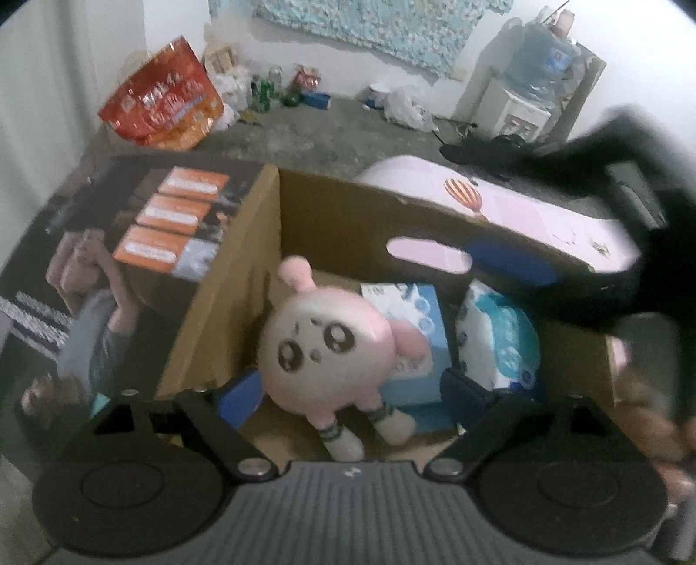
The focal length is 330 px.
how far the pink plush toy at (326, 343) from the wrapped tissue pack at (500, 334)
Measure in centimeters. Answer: 15.9 cm
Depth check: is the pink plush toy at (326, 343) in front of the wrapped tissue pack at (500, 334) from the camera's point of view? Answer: yep
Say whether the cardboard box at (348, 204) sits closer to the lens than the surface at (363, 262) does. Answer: yep
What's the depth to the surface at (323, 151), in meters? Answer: Depth: 1.183 m.
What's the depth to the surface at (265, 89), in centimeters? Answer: Around 124.4 cm.
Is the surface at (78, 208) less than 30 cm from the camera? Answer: nope
